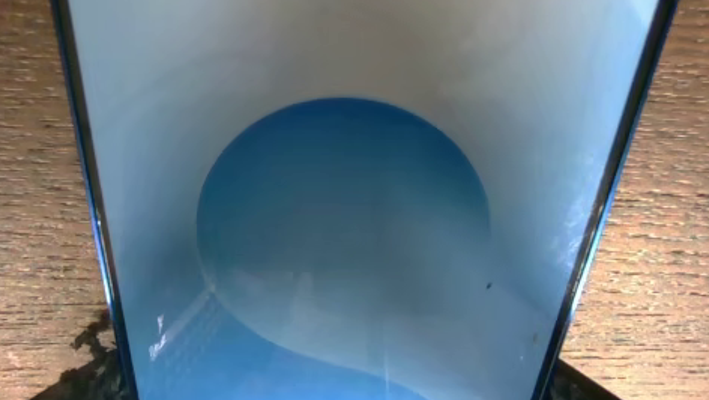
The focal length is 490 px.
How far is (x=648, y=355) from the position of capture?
0.100 m

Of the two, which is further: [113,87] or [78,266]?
[78,266]

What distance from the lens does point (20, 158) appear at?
7.9cm

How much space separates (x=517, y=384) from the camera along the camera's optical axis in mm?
89

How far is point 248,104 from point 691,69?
0.067m

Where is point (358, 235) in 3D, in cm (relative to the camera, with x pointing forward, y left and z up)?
(7.5, -0.1, -0.5)

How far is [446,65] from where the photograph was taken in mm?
65

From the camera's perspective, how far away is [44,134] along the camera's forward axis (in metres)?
0.078

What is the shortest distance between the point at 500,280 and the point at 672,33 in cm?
4.5

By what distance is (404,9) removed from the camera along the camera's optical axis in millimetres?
62

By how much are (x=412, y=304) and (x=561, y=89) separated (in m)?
0.039

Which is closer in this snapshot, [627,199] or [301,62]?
[301,62]

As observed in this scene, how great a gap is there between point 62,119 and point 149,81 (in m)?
0.022

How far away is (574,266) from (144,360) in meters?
0.075

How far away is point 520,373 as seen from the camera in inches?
3.45

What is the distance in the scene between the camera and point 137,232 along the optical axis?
0.245 feet

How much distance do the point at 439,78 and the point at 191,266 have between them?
0.155 feet

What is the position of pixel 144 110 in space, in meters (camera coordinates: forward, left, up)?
(0.067, 0.029, 0.012)

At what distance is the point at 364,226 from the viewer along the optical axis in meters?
0.074

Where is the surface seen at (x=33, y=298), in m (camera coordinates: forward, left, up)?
(0.091, 0.062, -0.019)
